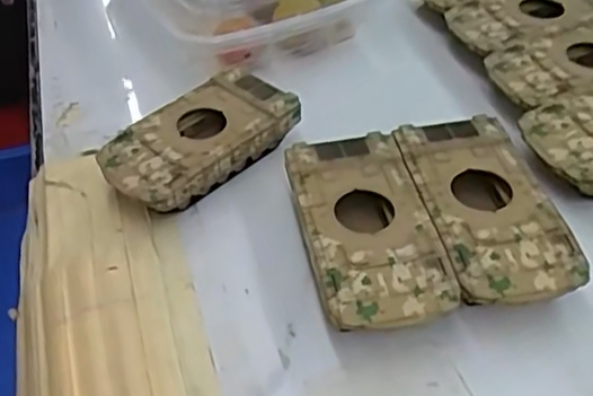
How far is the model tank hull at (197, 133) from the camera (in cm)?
34.1
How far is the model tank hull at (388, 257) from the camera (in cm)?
29.0
